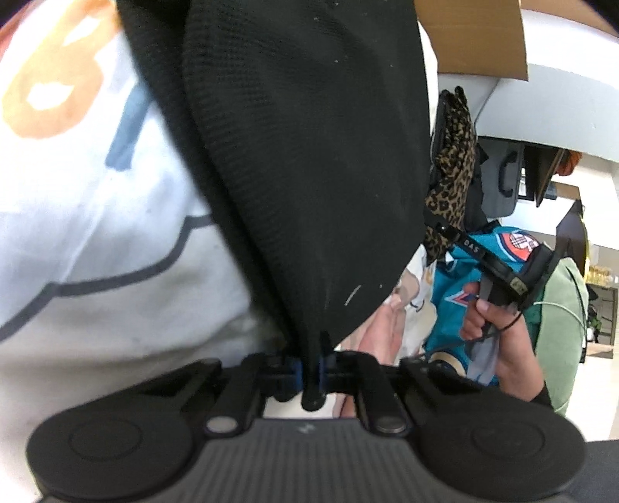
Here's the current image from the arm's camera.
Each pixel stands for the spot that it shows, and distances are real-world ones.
Q: What's the as-the-crow-flies distance from the spot at pixel 156,120 to the spot at pixel 512,295?
A: 15.4 in
Q: The spot at pixel 156,120 is how far from the camera?
A: 2.8 in
Q: Report the depth value at the spot at pixel 480,58.
A: 13.6 in
Q: Let me know the depth of the spot at pixel 320,134.
A: 5.4 in
Q: Where along the depth axis is the spot at pixel 512,295, counting from the camera?
A: 11.8 in
